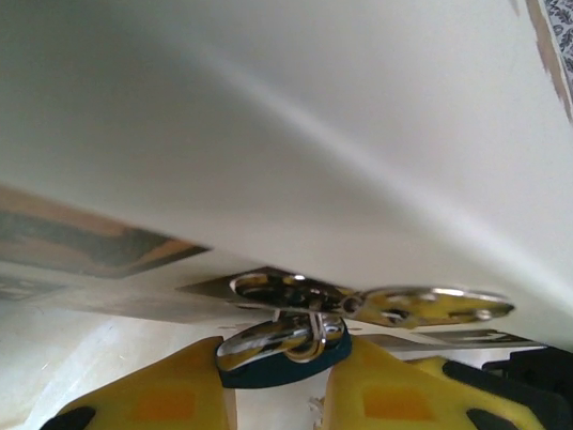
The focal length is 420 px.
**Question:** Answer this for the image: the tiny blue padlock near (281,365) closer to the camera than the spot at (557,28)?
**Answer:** yes

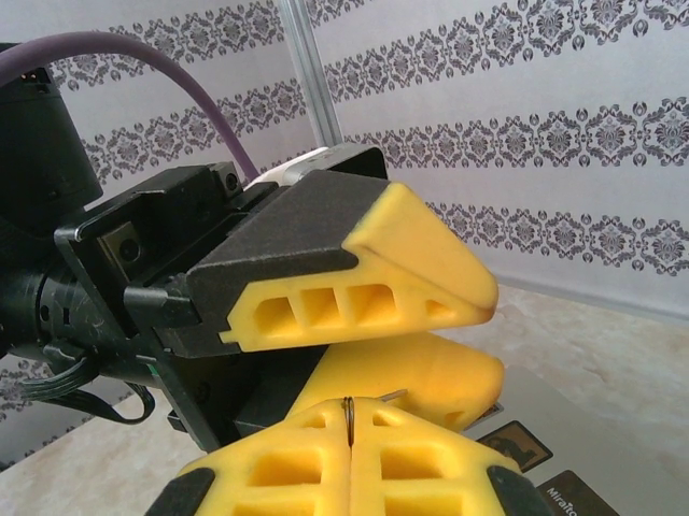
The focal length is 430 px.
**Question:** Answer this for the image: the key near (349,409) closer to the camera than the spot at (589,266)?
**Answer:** yes

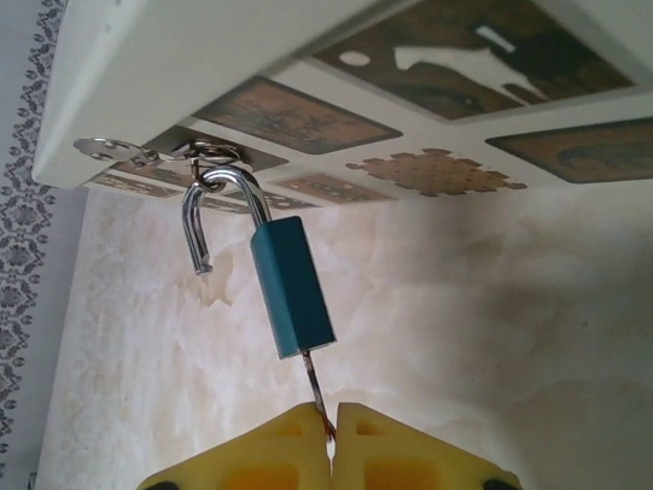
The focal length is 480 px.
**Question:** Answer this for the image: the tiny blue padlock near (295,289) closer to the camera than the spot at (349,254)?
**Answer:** yes

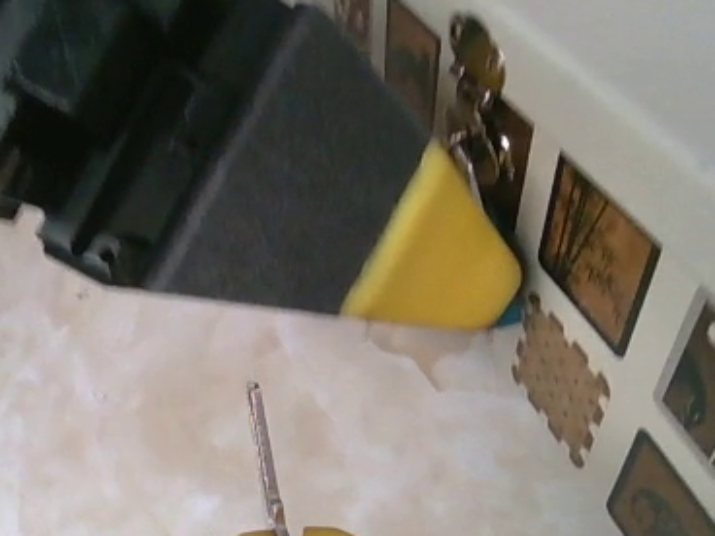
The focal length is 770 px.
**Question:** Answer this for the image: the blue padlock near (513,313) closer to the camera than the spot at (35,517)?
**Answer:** yes

